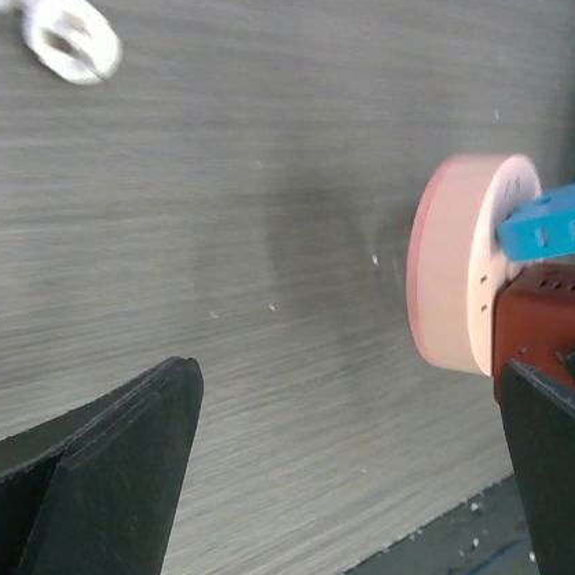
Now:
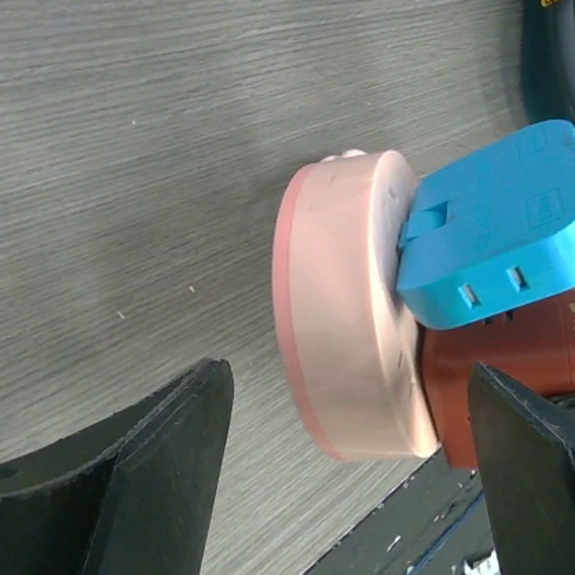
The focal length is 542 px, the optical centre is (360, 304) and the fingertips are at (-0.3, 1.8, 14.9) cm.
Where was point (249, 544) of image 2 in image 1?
[267, 548]
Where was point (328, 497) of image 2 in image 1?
[342, 526]
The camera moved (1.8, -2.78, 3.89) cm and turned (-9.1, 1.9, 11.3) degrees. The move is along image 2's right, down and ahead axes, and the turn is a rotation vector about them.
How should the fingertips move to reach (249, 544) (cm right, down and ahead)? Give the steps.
In image 1: (267, 548)
Lens distortion: small
With the camera's turn undone = (267, 548) rotated by (9.1, -1.9, -11.3) degrees = (293, 466)
Disparity in y = 466 - 544 = -78 px
Pixels from centre = 466 - 304 = 162 px
Depth = (focal length * move down - pixels from centre * move ahead) / disparity = (542 * (-2.78) - 162 * 3.89) / (-78) = (-1506.76 - 630.18) / (-78) = -2136.94 / (-78) = 27.4 cm
Right of the camera = (x - centre x) * depth / focal length = (249 - 360) * 27.4 / 542 = -5.6 cm
Down from the camera = (y - centre y) * depth / focal length = (544 - 304) * 27.4 / 542 = 12.1 cm
Offset = (right, down, depth) - fingertips = (-5.6, 12.1, 27.4) - (-0.3, 1.8, 14.9) = (-5.3, 10.3, 12.5) cm
Is that point where the fingertips would close? no
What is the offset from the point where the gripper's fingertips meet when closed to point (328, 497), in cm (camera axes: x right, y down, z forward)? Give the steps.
In image 1: (342, 526)
Lens distortion: small
With the camera's turn undone = (342, 526) rotated by (9.1, -1.9, -11.3) degrees = (359, 432)
Disparity in y = 432 - 497 = -65 px
Pixels from centre = 432 - 304 = 128 px
Depth = (focal length * move down - pixels from centre * move ahead) / disparity = (542 * (-2.78) - 128 * 3.89) / (-65) = (-1506.76 - 497.92) / (-65) = -2004.68 / (-65) = 30.8 cm
Right of the camera = (x - centre x) * depth / focal length = (328 - 360) * 30.8 / 542 = -1.8 cm
Down from the camera = (y - centre y) * depth / focal length = (497 - 304) * 30.8 / 542 = 11.0 cm
Offset = (right, down, depth) - fingertips = (-1.8, 11.0, 30.8) - (-0.3, 1.8, 14.9) = (-1.5, 9.2, 15.9) cm
Is that point where the fingertips would close? no
